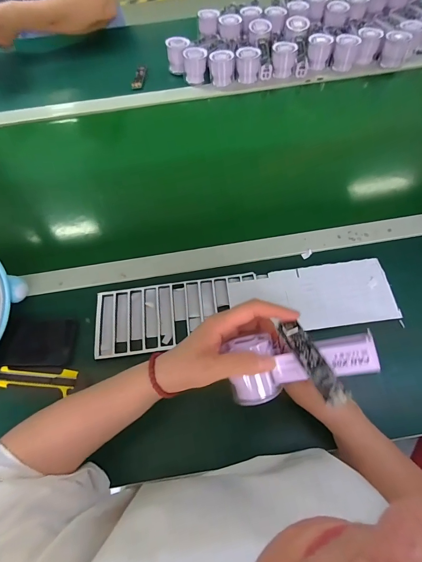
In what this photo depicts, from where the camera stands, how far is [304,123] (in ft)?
2.777

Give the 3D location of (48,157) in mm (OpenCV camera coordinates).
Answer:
(-524, -401, 1026)

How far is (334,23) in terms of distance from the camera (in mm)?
804

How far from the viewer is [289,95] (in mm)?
784

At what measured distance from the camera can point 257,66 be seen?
723 mm

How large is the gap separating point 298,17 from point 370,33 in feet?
0.569

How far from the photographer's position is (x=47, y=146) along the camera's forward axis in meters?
1.016

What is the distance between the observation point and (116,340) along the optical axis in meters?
0.494

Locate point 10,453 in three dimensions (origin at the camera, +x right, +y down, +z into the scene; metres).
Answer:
(-0.203, 0.176, 0.323)

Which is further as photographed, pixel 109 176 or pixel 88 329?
pixel 109 176

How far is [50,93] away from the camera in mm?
992

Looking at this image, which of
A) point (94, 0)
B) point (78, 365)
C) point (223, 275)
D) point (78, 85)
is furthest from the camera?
point (78, 85)

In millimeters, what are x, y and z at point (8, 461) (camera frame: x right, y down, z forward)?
(-203, 181, 317)

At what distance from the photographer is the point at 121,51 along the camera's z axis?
1.088m

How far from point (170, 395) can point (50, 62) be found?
1079 millimetres

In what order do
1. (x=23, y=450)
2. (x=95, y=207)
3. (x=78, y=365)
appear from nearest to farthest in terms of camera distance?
(x=23, y=450) < (x=78, y=365) < (x=95, y=207)

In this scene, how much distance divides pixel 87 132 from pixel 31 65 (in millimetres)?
242

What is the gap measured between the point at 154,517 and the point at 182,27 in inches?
55.28

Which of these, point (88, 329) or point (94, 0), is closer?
point (88, 329)

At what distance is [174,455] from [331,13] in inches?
41.97

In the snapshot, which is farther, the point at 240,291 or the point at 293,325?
the point at 240,291

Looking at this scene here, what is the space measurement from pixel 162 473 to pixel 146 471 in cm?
2.7

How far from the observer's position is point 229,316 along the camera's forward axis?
325mm
